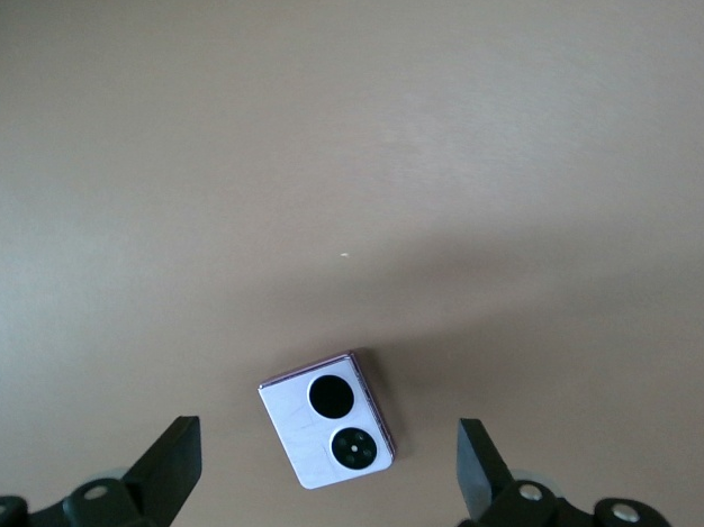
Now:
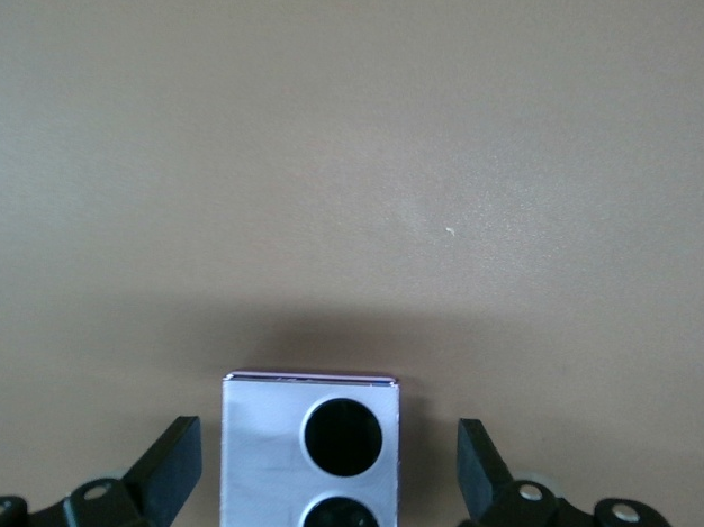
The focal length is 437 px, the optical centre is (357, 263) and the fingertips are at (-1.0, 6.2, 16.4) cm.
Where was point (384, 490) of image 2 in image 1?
[366, 417]
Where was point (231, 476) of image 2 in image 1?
[284, 439]
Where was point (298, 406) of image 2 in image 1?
[301, 389]
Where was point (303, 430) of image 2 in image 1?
[309, 401]
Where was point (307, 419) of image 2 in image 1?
[309, 394]
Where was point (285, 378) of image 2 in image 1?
[288, 377]
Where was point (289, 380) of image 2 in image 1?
[290, 377]
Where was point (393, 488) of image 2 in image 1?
[370, 414]
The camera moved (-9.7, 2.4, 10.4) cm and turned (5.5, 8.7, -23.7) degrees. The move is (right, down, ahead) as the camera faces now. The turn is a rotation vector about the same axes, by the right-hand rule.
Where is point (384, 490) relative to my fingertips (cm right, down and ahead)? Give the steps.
In image 1: (366, 417)
Lens distortion: small
Corrected for the turn = (366, 417) rotated by (-5.5, -8.7, 23.7) degrees = (224, 444)
Shift in x = 224 - 384 = -160 px
Pixels from centre = 224 - 357 = -133 px
Depth = (focal length · move right - pixels from centre · move ahead) / shift = (437 · (-9.7) - (-133) · 10.4) / (-160) = (-4238.9 - (-1383.2)) / (-160) = -2855.7 / (-160) = 17.8 cm
Right of the camera = (x - centre x) · depth / focal length = (384 - 357) · 17.8 / 437 = 1.1 cm
Down from the camera = (y - centre y) · depth / focal length = (490 - 263) · 17.8 / 437 = 9.2 cm
From the fingertips = (right, down, depth) - fingertips = (1.1, 9.2, 17.8) - (-1.0, 6.2, 16.4) = (2.1, 3.0, 1.4) cm
Would the fingertips close on that exact spot? no
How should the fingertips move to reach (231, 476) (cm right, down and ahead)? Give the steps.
In image 1: (284, 439)
Lens distortion: small
Corrected for the turn = (284, 439) rotated by (-5.5, -8.7, 23.7) degrees = (129, 436)
Shift in x = 129 - 231 = -102 px
Pixels from centre = 129 - 357 = -228 px
Depth = (focal length · move right - pixels from centre · move ahead) / shift = (437 · (-9.7) - (-228) · 10.4) / (-102) = (-4238.9 - (-2371.2)) / (-102) = -1867.7 / (-102) = 18.3 cm
Right of the camera = (x - centre x) · depth / focal length = (231 - 357) · 18.3 / 437 = -5.3 cm
Down from the camera = (y - centre y) · depth / focal length = (476 - 263) · 18.3 / 437 = 8.9 cm
From the fingertips = (right, down, depth) - fingertips = (-5.3, 8.9, 18.3) - (-1.0, 6.2, 16.4) = (-4.3, 2.7, 1.9) cm
Would the fingertips close on that exact spot? no
